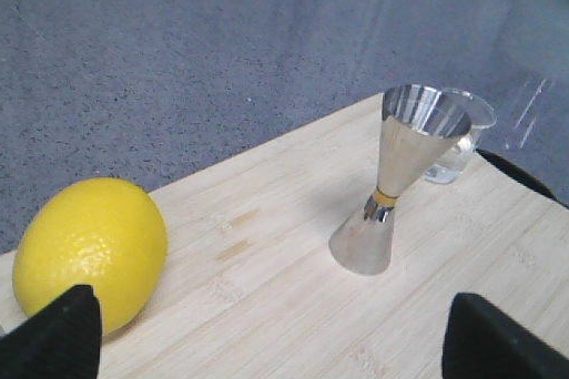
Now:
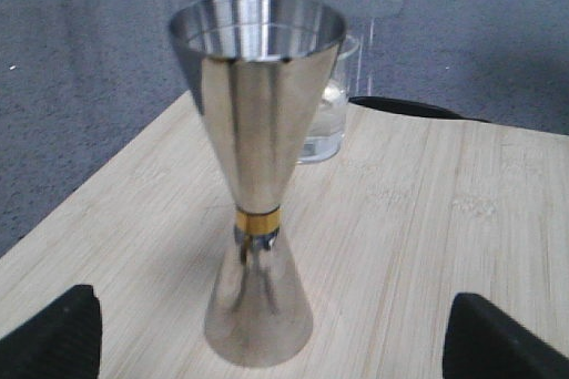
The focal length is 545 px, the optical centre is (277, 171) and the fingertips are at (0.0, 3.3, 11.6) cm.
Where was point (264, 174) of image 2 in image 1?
[397, 177]
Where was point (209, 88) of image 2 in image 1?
[389, 127]
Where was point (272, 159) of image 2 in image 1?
[404, 173]
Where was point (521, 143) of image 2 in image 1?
out of view
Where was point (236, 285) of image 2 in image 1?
[358, 225]
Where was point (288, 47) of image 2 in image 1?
[437, 126]
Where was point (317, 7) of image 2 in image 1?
[462, 111]
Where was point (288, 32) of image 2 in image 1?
[442, 116]
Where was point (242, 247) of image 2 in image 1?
[370, 208]
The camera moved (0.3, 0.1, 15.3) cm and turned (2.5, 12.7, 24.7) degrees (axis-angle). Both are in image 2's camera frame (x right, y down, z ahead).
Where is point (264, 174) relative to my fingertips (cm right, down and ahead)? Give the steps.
In image 1: (397, 177)
Lens distortion: small, but the shift is too small to rely on once the turn is undone
Depth by eye ≈ 15.3 cm
Right of the camera = (x - centre x) * depth / focal length = (264 - 277) * 15.3 / 545 = -0.4 cm
Down from the camera = (y - centre y) * depth / focal length = (174 - 171) * 15.3 / 545 = 0.1 cm
From the fingertips = (right, down, depth) - fingertips = (-0.4, 0.1, 15.3) - (0.0, 3.3, 11.6) = (-0.4, -3.2, 3.7) cm
Is that point where the fingertips would close? no
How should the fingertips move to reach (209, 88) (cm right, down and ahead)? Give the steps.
In image 1: (389, 127)
Lens distortion: small
Without the rotation = (389, 127) rotated by (-2.5, -12.7, -24.7) degrees = (247, 134)
Shift in y = 134 - 88 = 46 px
Pixels from centre = 134 - 171 = -37 px
Depth = (focal length * move down - pixels from centre * move ahead) / shift = (545 * 0.1 - (-37) * 15.3) / 46 = (54.5 - (-566.1)) / 46 = 620.6 / 46 = 13.5 cm
Right of the camera = (x - centre x) * depth / focal length = (209 - 277) * 13.5 / 545 = -1.7 cm
Down from the camera = (y - centre y) * depth / focal length = (88 - 171) * 13.5 / 545 = -2.1 cm
From the fingertips = (right, down, depth) - fingertips = (-1.7, -2.1, 13.5) - (0.0, 3.3, 11.6) = (-1.7, -5.4, 1.9) cm
Is that point where the fingertips would close? no
